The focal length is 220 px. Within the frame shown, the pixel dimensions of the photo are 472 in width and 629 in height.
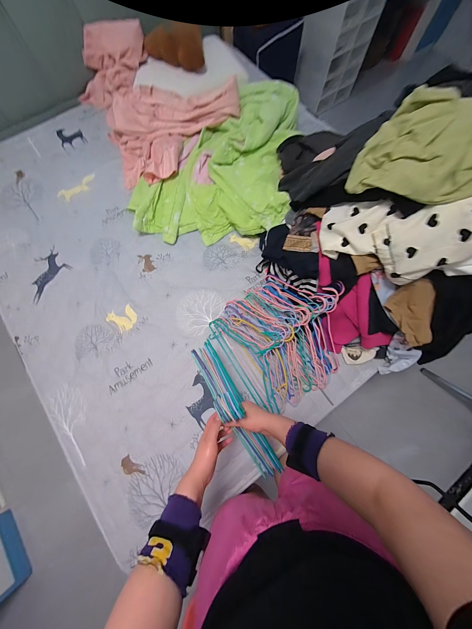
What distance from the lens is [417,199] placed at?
47.2 cm

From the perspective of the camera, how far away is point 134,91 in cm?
100.0

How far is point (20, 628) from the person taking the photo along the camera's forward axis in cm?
110.2

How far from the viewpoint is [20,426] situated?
52.93 inches

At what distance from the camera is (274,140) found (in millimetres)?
1001

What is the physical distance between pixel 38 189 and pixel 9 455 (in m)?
1.44

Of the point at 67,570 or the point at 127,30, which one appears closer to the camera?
the point at 127,30

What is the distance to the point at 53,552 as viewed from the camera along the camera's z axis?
1229 mm

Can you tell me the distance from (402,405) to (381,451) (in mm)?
286

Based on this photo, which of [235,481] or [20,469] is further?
[20,469]

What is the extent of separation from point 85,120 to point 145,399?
1373mm

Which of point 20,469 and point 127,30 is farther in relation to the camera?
point 20,469

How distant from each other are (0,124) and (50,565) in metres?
2.27

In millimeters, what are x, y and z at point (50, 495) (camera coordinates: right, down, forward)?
(-1105, 1074, 1312)

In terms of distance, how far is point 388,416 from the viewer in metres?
1.27

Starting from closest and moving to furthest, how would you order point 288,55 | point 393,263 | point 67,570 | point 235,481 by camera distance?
1. point 393,263
2. point 235,481
3. point 67,570
4. point 288,55

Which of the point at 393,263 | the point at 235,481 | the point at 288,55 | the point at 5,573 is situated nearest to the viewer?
the point at 393,263

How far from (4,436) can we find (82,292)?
1109 mm

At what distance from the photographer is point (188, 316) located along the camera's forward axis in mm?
862

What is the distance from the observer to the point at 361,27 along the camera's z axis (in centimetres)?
154.8

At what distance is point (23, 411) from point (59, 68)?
1868 millimetres

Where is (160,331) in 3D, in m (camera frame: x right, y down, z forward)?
(-0.289, 0.066, 0.844)

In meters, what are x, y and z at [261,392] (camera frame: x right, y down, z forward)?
(0.088, 0.270, 0.769)
